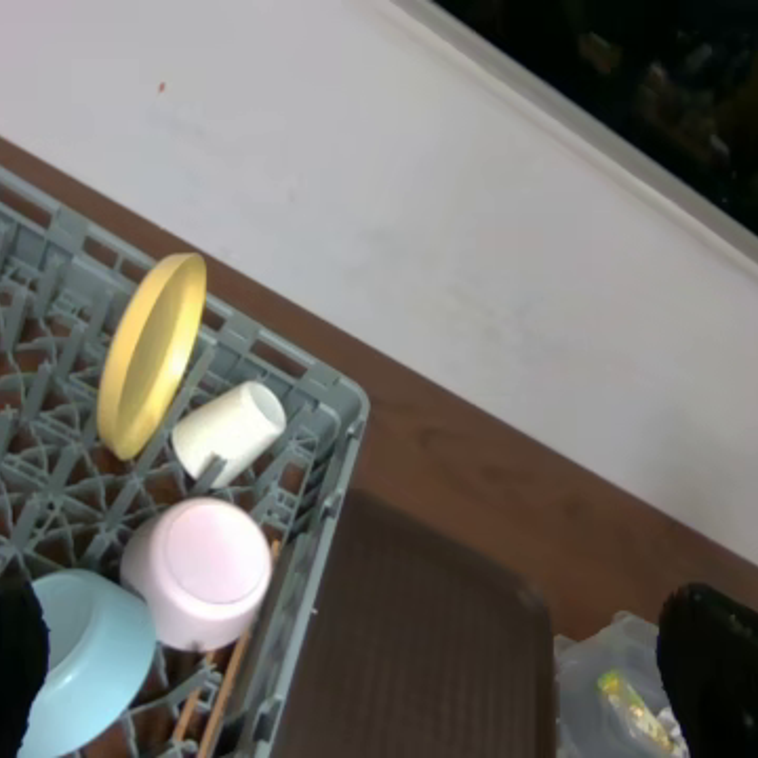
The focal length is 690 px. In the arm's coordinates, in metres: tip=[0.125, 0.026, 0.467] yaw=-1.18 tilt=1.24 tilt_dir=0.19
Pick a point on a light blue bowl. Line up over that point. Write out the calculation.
Light blue bowl: at (100, 622)
Going straight down, the gripper lands: below the picture
Error right in the picture ~ 0.032 m
Error up in the picture ~ 0.131 m
Picture right, in the arm's axes = (cos(yaw), sin(yaw)) = (cos(-1.18), sin(-1.18)) = (0.381, -0.925)
Picture up, in the arm's axes = (-sin(yaw), cos(yaw)) = (0.925, 0.381)
Move = error right * picture right + error up * picture up = 0.032 * (0.381, -0.925) + 0.131 * (0.925, 0.381) = (0.133, 0.020) m
Target = tip + move = (0.125, 0.026) + (0.133, 0.020) = (0.258, 0.046) m
Distance to move = sqrt(0.133**2 + 0.020**2) = 0.134 m
Lined up to begin with (within 0.02 m)? 0.134 >= 0.02, so no
